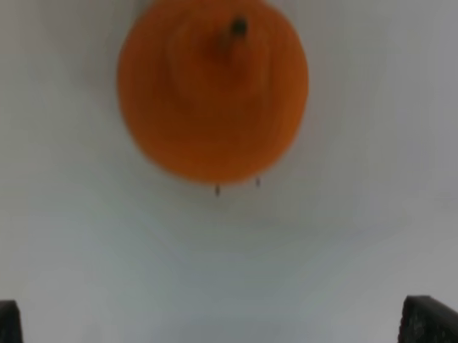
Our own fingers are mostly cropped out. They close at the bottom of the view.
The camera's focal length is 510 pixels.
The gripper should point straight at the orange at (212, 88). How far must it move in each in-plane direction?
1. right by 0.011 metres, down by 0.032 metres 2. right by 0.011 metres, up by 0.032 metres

2.

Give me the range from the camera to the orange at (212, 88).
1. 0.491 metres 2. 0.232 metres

2.

